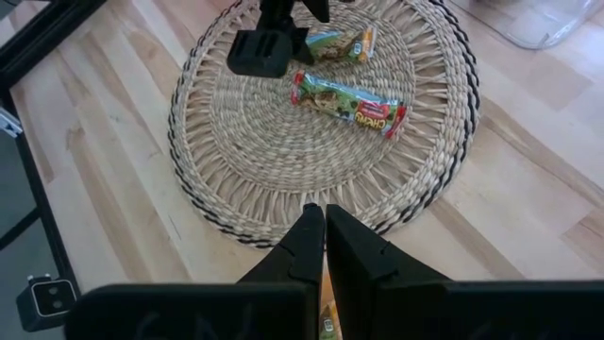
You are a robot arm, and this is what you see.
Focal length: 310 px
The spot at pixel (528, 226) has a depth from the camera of 266 millimetres.
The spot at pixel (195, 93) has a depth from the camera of 413 millimetres.
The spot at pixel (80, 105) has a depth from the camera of 483 millimetres.
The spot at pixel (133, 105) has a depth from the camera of 447 millimetres.
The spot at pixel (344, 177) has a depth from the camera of 324 millimetres.
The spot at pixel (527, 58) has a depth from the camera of 307 millimetres.
